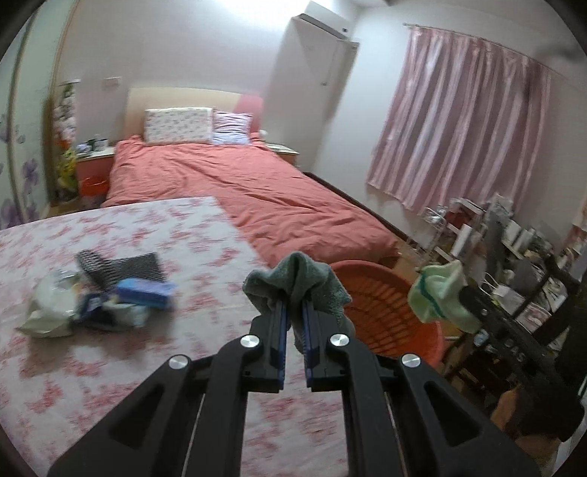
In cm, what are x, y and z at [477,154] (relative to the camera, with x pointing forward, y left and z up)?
(158.4, -175.6, 81.3)

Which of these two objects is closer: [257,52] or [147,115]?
[147,115]

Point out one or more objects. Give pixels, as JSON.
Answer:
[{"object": "soft grey-green cloth", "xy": [296, 278]}]

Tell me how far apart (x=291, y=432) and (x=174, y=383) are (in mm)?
187

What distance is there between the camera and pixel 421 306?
0.191m

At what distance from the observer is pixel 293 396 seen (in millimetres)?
202

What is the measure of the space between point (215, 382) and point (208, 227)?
401 mm

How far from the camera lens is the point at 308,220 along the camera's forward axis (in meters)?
1.105

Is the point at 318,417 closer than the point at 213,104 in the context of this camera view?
Yes

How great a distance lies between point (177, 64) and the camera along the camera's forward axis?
59.81 inches

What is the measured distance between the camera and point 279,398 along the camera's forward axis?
0.196 meters

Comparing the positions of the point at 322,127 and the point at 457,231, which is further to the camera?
the point at 322,127

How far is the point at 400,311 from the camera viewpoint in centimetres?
45.8

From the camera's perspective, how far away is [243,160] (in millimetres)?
1750

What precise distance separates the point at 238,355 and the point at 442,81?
2827 millimetres

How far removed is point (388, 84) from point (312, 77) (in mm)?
963

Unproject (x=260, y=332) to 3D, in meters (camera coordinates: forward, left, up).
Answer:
(0.084, 0.013, -0.037)

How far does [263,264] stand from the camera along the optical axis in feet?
1.233
